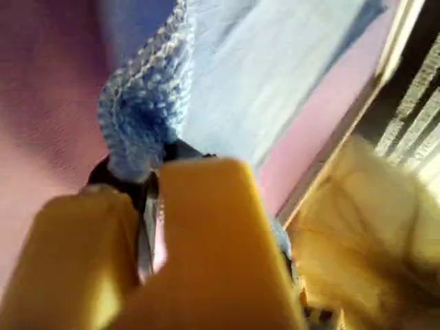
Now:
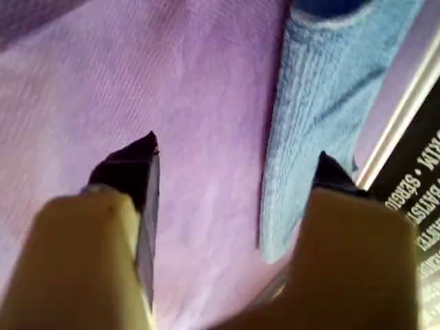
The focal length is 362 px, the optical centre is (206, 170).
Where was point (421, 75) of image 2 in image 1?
out of view
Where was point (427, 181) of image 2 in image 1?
out of view
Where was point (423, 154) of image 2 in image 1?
out of view
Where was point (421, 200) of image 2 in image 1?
out of view
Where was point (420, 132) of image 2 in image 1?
out of view
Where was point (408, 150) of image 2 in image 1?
out of view
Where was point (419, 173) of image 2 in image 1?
out of view
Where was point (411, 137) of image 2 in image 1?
out of view
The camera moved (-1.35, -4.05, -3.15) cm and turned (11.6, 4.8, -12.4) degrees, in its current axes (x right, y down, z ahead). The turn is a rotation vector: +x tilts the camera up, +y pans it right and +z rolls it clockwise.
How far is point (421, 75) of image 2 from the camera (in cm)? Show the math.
In image 1: out of view, so can't triangulate
Estimated depth ≈ 43.6 cm
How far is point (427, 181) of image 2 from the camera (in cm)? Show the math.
In image 1: out of view, so can't triangulate
Estimated depth ≈ 61.7 cm
